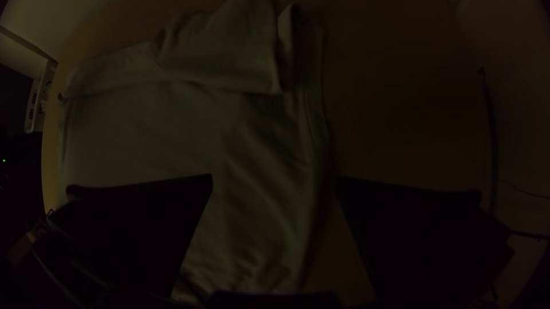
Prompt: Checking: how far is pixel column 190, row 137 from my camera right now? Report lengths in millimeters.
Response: 221

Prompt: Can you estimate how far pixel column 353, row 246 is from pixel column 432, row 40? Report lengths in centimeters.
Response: 30.4

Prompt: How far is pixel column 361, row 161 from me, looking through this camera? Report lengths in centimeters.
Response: 19.3

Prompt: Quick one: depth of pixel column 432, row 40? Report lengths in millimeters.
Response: 201

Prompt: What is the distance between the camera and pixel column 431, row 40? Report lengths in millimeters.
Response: 201

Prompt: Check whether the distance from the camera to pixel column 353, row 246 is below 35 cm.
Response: yes

